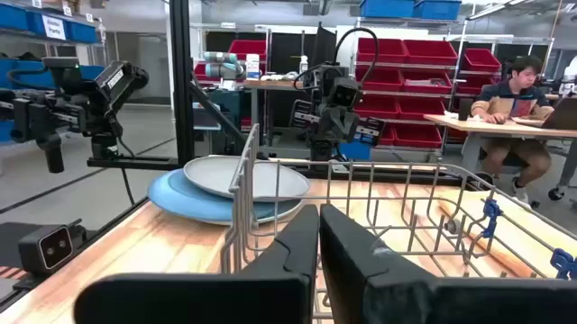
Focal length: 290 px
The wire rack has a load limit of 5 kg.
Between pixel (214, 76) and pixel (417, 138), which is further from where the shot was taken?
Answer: pixel (417, 138)
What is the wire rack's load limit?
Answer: The wire rack's load limit is 5 kg.
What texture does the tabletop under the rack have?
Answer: It has a light wood-grain texture.
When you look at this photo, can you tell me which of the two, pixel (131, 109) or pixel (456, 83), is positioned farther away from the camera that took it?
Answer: pixel (131, 109)
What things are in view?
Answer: Plates, wire rack, robot arms, storage bins, a seated person, a laptop, tables.
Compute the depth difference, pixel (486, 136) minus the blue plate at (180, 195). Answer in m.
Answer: 1.78
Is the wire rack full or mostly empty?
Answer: The wire rack is mostly empty.
